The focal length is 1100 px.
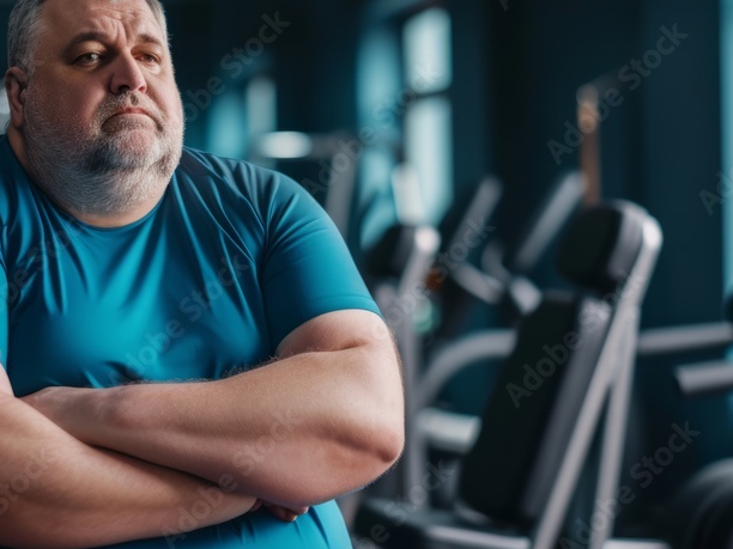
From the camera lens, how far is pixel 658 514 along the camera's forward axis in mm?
2403

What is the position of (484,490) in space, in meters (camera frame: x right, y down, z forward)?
(0.23, 0.42, 2.15)

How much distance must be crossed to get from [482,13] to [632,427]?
2.30 m

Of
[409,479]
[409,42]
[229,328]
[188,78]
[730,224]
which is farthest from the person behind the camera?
[188,78]

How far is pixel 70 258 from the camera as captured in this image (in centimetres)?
121

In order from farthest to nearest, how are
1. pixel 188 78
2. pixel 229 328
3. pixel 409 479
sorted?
pixel 188 78
pixel 409 479
pixel 229 328

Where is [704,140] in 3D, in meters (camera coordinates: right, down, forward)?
(1.22, -0.49, 4.08)

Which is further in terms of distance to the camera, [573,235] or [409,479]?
[409,479]

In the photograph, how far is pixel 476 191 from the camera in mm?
3786

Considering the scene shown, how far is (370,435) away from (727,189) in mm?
3110

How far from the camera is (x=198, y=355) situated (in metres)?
1.22

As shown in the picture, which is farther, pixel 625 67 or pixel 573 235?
pixel 625 67

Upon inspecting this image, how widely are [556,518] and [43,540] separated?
4.12 ft

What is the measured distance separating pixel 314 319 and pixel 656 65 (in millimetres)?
3332

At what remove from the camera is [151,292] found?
122cm

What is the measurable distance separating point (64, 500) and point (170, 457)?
11 centimetres

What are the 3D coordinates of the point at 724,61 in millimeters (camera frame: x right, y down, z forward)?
(1262, -756, 3985)

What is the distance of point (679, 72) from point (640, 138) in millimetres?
327

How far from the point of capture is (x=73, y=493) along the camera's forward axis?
1.05m

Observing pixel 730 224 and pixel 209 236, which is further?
pixel 730 224

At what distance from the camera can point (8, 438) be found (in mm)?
1032

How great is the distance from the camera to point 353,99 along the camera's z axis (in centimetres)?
690

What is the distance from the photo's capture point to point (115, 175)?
4.04 feet
